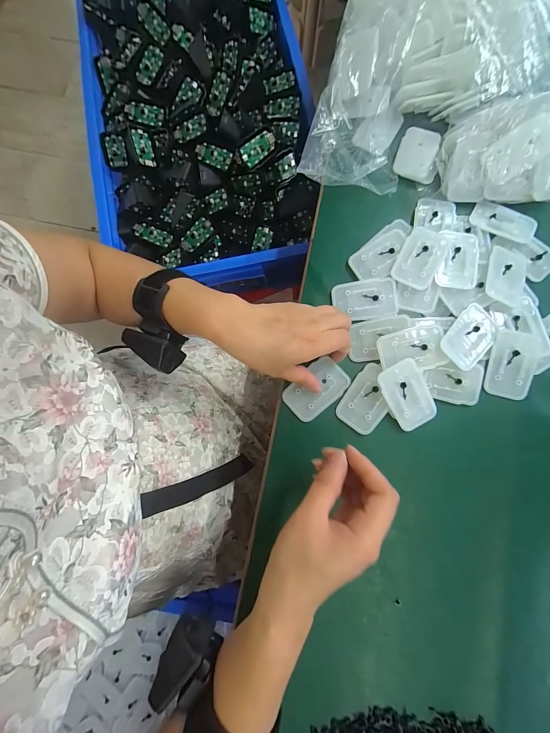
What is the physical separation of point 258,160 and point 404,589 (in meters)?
0.622

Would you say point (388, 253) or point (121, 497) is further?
point (388, 253)

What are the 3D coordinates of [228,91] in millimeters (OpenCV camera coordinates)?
(-80, -473, 517)

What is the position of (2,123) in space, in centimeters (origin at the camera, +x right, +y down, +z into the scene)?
(-100.8, -89.9, 111.1)

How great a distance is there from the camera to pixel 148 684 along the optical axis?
0.500 metres

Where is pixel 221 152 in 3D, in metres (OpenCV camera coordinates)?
(-0.091, -0.363, 0.508)

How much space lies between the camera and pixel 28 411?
7.29 inches

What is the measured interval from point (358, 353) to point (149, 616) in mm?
584

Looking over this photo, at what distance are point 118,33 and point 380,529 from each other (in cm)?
83.6

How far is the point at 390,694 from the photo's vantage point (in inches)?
10.71

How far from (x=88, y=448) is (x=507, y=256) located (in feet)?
1.451

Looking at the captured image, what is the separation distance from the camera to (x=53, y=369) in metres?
0.196

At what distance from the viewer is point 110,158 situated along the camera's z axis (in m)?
0.523

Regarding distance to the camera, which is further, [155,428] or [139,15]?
[139,15]

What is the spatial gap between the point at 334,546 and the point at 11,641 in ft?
0.611

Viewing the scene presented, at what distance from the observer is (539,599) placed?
0.276 metres

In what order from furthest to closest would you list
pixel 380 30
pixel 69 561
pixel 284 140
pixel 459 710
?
pixel 284 140 > pixel 380 30 > pixel 459 710 > pixel 69 561

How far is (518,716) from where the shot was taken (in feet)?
0.837

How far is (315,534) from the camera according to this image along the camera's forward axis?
20.7cm

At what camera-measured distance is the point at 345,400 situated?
0.319 meters

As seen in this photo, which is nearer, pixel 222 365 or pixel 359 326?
pixel 359 326

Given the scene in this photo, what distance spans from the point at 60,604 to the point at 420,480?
0.991 ft

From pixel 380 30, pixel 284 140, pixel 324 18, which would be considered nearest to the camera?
pixel 380 30
